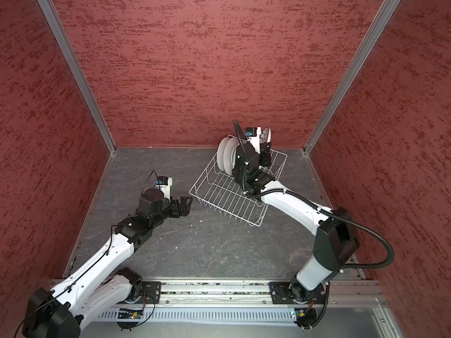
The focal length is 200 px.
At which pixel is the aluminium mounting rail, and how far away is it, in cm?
(343, 292), 77.4 cm
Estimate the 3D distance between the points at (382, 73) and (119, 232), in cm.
107.6
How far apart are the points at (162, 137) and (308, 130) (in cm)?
86.0
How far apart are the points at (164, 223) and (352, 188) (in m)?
0.865
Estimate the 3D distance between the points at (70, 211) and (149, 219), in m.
0.509
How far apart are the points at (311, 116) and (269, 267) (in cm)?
81.6
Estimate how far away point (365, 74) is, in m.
0.865
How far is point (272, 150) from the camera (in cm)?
109.2
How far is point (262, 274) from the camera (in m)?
0.803
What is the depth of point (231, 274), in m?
0.798
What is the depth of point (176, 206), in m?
0.689
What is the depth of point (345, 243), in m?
0.479
